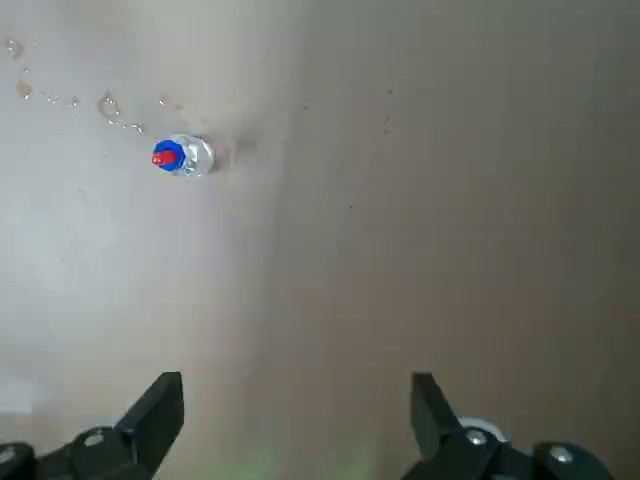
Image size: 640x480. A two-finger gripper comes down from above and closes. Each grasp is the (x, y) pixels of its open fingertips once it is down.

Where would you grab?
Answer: [[179, 179], [180, 132]]

